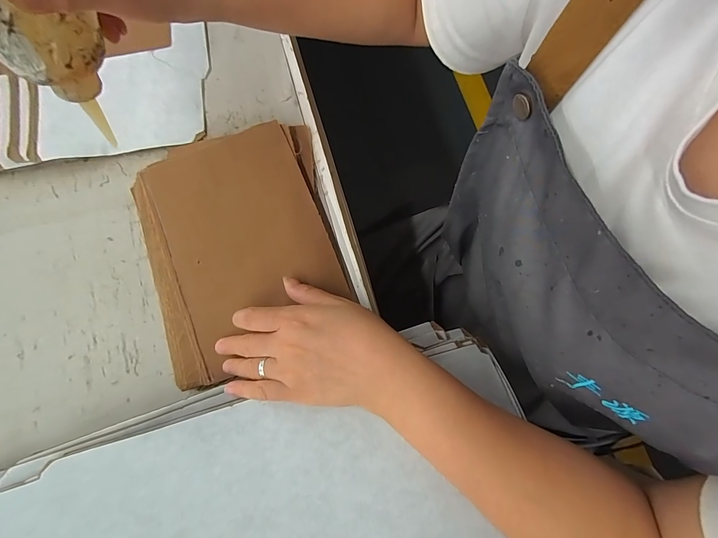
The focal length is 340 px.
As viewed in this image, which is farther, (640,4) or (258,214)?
(258,214)

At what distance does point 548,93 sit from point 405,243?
11.76 inches

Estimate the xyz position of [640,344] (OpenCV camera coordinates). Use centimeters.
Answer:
(12.2, 3.3, 14.7)

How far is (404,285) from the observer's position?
18.13 inches

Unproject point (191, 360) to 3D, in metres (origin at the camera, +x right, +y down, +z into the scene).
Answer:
(-0.142, 0.078, 0.288)

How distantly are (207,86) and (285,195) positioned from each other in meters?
0.153

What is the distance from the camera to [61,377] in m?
0.303

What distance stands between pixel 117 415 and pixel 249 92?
0.326 m

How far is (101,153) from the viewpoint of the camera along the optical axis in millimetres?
332

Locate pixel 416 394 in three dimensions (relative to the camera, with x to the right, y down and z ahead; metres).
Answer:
(0.036, 0.078, 0.209)

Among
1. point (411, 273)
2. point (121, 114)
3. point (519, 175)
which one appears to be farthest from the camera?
point (411, 273)

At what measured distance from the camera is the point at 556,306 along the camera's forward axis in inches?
7.27

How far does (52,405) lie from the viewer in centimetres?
29.8

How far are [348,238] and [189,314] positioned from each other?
0.154 meters

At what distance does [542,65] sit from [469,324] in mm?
262

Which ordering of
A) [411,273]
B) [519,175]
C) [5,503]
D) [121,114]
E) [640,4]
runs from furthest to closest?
[411,273] > [121,114] > [5,503] > [519,175] > [640,4]

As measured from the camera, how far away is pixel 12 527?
0.235 m

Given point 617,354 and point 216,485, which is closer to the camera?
point 617,354

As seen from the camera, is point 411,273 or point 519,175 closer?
point 519,175

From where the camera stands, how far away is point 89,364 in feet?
1.004

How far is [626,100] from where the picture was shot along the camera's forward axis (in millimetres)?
158

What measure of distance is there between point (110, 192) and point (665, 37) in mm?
421

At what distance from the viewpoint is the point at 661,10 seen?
0.142 meters
